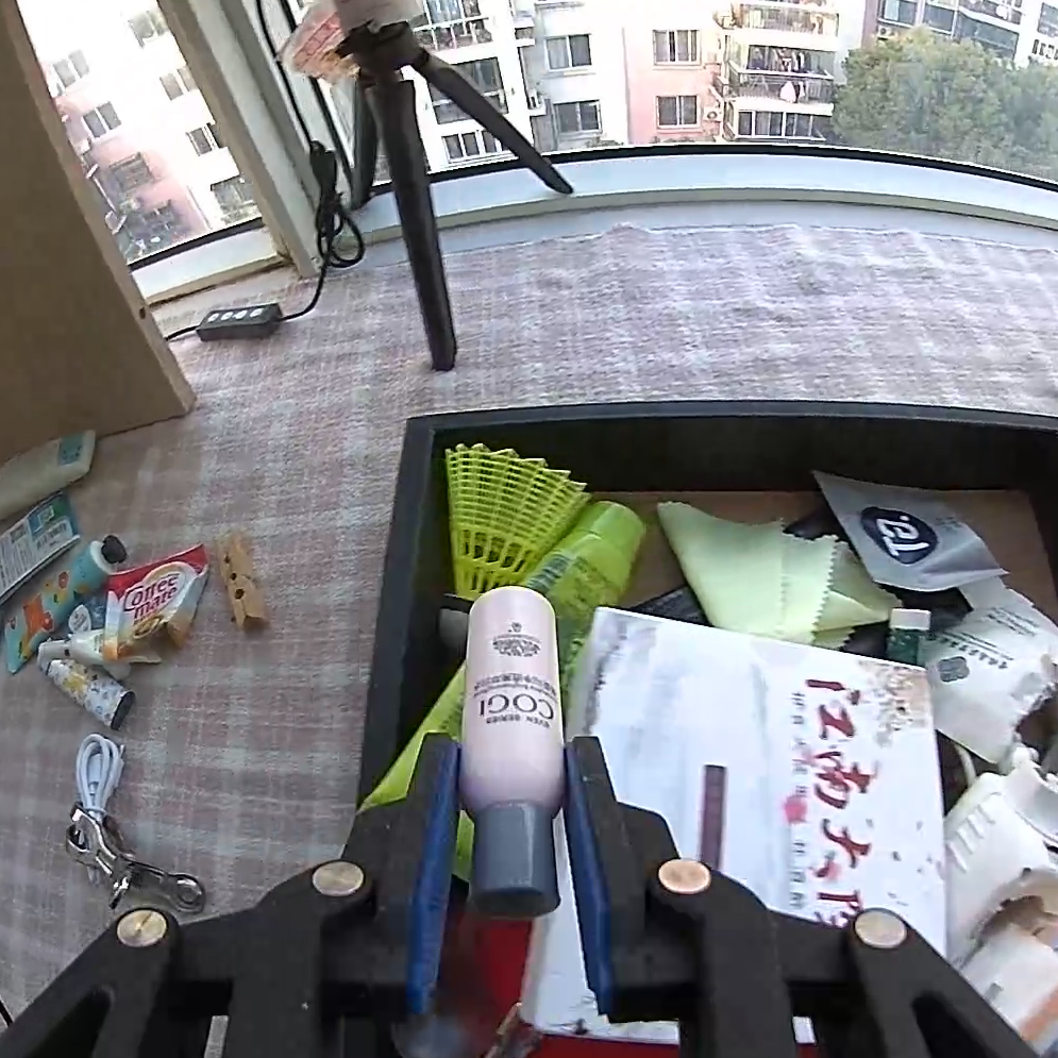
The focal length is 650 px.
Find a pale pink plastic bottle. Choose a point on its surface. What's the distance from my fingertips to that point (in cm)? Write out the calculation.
Where the fingertips would meet: at (515, 761), depth ≈ 12.9 cm
Pale pink plastic bottle: at (509, 705), depth ≈ 11.6 cm
Ahead = object depth - fingertip depth = 11.6 - 12.9 = -1.3 cm
Right of the fingertips ≈ -0.1 cm
Down from the fingertips ≈ -1.4 cm
Straight-line distance = sqrt(ahead^2 + right^2 + down^2) = sqrt((-1.3)^2 + (-0.1)^2 + (-1.4)^2) = 1.9 cm
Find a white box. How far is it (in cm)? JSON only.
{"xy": [775, 748], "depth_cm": 17.0}
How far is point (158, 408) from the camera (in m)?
0.359
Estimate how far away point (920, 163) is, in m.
0.349
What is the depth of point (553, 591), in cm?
24.0
